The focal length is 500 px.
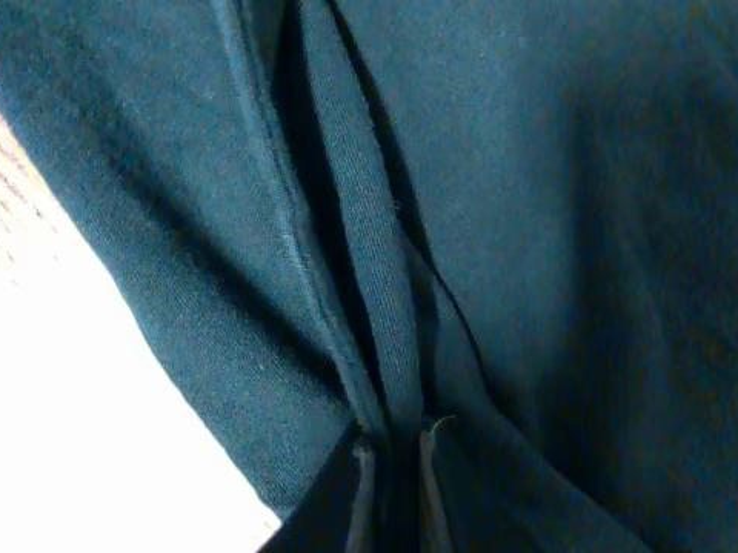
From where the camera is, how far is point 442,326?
0.104 m

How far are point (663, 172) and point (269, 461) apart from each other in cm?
10.6

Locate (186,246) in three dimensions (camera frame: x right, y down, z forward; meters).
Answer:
(-0.038, -0.006, 0.106)

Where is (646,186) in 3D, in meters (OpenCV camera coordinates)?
(0.062, -0.020, 0.107)

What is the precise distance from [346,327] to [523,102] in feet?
0.203

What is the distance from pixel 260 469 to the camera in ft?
0.348

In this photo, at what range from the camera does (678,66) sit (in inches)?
4.21

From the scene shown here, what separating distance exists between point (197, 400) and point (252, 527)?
31 millimetres

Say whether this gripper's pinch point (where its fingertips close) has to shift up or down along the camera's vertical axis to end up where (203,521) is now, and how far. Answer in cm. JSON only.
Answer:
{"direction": "down", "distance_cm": 1.9}

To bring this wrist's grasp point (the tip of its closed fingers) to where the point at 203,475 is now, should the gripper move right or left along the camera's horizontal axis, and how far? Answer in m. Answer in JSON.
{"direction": "left", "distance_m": 0.040}

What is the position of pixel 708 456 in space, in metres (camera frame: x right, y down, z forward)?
(0.073, 0.039, 0.104)

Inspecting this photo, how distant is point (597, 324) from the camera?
0.344ft

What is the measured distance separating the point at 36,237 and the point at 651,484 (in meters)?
0.142

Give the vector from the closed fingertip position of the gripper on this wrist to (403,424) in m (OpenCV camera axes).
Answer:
(0.003, -0.005, 0.003)

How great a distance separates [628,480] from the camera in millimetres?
103

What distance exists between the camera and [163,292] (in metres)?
0.105

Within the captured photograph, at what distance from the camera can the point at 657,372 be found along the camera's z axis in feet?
0.343

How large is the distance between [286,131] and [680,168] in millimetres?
87

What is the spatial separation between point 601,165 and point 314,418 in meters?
0.082

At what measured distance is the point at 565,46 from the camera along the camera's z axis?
0.107m

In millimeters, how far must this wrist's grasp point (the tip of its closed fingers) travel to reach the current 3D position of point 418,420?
9

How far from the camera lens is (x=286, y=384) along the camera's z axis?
102mm
